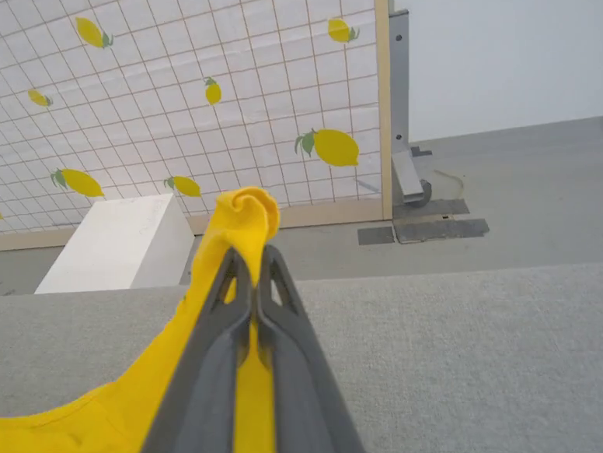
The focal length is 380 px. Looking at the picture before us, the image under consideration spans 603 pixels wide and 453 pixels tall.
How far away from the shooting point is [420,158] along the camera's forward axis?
3.163ft

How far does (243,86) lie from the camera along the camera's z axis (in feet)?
2.153

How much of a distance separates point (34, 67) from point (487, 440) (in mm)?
828

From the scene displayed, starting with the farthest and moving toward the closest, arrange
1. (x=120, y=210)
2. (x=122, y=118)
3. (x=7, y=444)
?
(x=120, y=210) → (x=122, y=118) → (x=7, y=444)

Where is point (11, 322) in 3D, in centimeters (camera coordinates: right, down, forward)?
(-28.1, 9.5, 33.5)

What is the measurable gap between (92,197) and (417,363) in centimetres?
83.2

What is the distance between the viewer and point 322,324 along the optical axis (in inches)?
11.30

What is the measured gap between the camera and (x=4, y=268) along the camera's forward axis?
97.7 cm

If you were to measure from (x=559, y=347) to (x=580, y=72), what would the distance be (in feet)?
2.483

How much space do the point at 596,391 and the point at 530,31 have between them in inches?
28.77

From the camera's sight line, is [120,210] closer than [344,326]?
No

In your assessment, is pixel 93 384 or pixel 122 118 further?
pixel 122 118

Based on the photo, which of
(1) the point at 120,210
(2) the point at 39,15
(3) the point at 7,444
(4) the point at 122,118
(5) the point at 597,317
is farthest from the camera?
(1) the point at 120,210

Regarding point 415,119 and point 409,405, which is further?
point 415,119

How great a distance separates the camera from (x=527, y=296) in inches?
11.32

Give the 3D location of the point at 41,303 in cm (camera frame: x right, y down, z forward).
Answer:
(-26.3, 7.9, 35.6)

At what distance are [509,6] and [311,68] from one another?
382mm

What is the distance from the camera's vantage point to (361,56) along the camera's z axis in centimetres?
62.0

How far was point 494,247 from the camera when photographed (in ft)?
2.595

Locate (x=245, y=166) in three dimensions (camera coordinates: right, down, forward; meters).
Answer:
(-0.112, -0.120, 0.772)

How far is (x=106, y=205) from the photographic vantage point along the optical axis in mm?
840

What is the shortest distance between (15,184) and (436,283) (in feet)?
3.137

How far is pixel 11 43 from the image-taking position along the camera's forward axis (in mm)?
606
